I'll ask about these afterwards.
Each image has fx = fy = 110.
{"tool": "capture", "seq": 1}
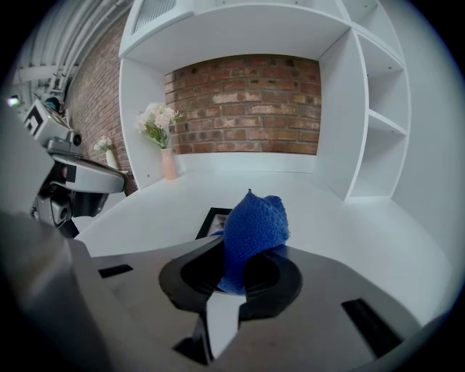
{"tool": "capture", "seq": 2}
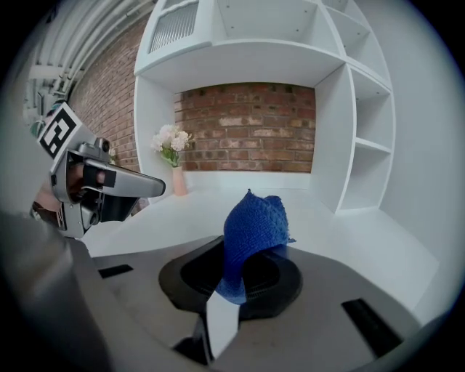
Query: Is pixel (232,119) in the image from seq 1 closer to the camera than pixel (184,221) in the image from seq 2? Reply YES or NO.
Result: NO.
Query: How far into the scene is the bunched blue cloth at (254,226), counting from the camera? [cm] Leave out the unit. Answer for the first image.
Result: 7.5
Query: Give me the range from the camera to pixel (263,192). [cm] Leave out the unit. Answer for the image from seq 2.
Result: 49.8
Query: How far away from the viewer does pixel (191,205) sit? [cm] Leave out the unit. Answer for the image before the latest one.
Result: 27.4
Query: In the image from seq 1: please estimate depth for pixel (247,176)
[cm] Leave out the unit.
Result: 43.4
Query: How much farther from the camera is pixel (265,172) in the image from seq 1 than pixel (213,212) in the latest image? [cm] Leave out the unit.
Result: 10.4
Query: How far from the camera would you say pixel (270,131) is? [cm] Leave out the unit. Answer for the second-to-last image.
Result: 47.7
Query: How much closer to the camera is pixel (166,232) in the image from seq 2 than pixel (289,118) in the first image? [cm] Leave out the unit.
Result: 17.0
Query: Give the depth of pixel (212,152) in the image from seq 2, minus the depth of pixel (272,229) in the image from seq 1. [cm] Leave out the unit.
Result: 53.3
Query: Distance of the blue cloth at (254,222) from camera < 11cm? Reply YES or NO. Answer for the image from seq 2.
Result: YES.
